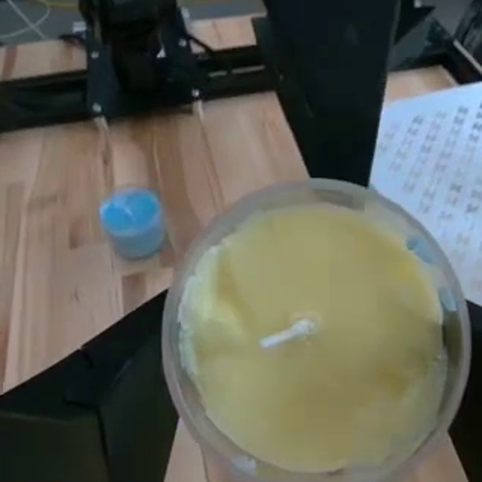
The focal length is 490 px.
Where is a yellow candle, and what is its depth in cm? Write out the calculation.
Position in the image: (311, 333)
Opposite edges: (181, 357), (440, 320)
Apparent span = √((440 - 181)² + (357 - 320)²) = 262 px
Real span ≈ 4.3 cm
Distance = focal length · real span / apparent span = 490 · 4.3 / 262 = 8.0 cm
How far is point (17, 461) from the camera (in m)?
0.042
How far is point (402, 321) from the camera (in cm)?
7.9
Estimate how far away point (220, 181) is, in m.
0.481
